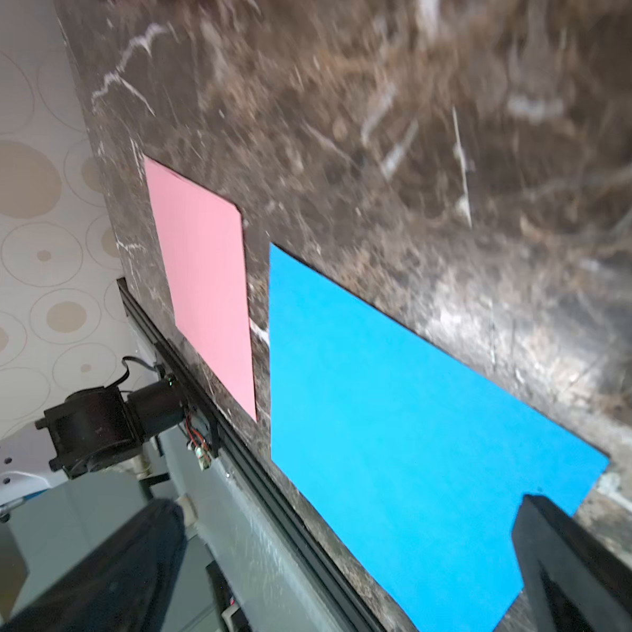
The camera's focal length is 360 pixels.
Input: I'm aiming for the blue paper at pixel <409, 448>: left or right from here?
Output: Relative to the gripper, the blue paper at pixel <409, 448> is on the right.
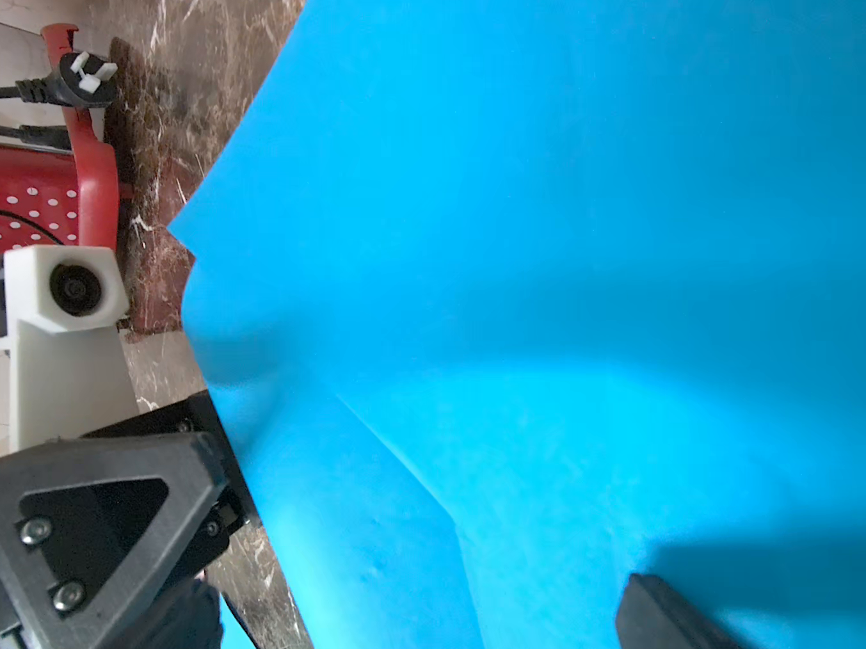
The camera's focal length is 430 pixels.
Input: I'm aiming for the blue sheet at pixel <607, 304>: left or right from here?
Output: Relative to the gripper, the blue sheet at pixel <607, 304> is on the right.
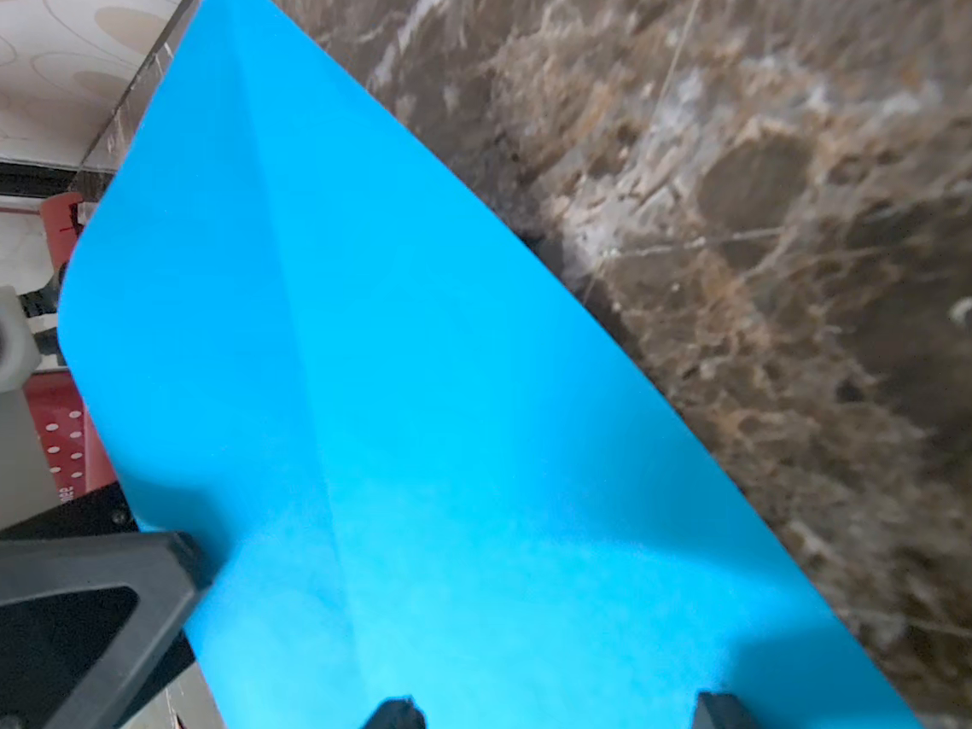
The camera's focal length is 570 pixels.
Input: I'm aiming for the blue paper at pixel <479, 536>: left or right from here?
Output: Relative to the gripper, the blue paper at pixel <479, 536> is on the left.
